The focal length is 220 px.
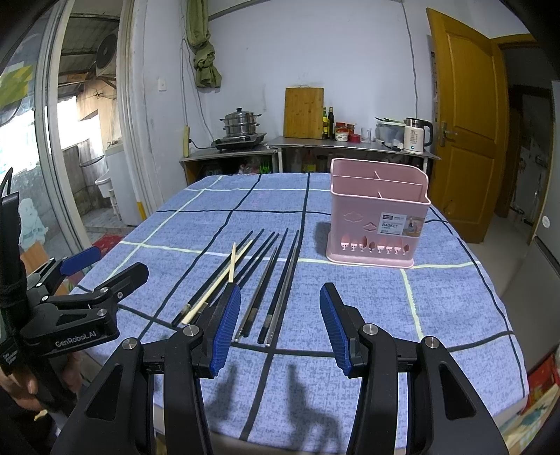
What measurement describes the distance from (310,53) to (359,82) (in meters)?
0.463

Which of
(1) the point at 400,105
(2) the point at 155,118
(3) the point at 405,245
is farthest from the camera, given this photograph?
(1) the point at 400,105

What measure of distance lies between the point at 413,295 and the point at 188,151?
163.7cm

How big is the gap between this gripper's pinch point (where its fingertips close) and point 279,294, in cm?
15.2

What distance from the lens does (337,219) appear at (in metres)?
0.293

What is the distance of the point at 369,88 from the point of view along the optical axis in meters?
1.318

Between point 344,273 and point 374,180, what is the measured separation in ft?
0.475

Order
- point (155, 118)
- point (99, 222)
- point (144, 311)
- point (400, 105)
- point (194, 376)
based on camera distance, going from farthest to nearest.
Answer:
point (99, 222)
point (400, 105)
point (155, 118)
point (144, 311)
point (194, 376)

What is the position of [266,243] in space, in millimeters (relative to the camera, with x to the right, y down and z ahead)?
(-21, 14, 380)

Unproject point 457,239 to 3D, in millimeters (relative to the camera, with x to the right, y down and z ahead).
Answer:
(364, 8, 326)

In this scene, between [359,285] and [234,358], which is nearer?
[234,358]

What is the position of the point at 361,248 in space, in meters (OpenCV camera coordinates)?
(0.123, 0.019, 0.306)

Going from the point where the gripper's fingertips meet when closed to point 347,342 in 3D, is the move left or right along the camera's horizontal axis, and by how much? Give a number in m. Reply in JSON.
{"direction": "right", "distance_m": 0.025}

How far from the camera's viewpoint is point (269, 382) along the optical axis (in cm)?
17.3

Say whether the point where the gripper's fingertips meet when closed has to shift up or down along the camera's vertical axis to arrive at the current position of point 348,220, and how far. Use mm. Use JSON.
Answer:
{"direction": "up", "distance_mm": 58}

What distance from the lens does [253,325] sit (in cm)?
23.5

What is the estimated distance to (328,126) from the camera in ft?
4.970

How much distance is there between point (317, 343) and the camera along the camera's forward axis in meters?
0.206

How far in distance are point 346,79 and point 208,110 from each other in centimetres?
122.6

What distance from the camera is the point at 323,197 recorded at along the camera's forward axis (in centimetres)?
53.5

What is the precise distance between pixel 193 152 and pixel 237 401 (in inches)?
67.64

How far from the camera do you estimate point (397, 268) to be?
29.4 centimetres

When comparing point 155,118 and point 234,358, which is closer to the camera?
point 234,358

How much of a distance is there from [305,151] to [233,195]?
1188 millimetres

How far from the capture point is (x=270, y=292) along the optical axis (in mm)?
281

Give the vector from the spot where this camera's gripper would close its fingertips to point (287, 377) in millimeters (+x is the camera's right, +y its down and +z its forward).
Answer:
(7, 100, 47)

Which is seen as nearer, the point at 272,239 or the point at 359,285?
the point at 359,285
